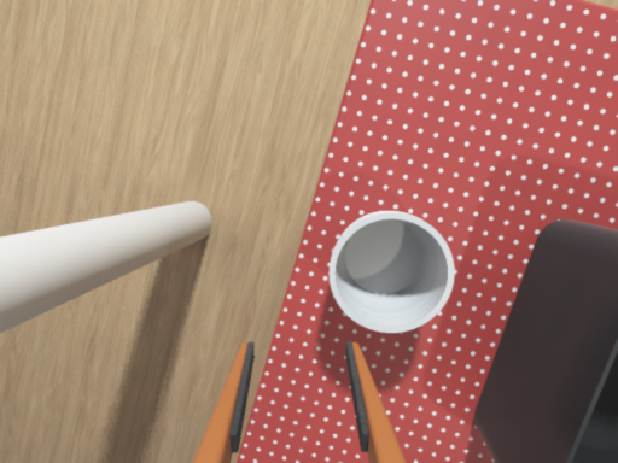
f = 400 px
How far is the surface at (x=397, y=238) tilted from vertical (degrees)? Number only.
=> 90
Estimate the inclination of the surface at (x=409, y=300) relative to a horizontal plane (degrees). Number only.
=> 81
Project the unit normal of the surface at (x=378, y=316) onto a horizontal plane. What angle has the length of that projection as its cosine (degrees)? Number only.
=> 3
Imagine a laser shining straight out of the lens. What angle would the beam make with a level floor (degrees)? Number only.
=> 80
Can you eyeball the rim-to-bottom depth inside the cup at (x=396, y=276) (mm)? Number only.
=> 37
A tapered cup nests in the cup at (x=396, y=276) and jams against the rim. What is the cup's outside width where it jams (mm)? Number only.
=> 50
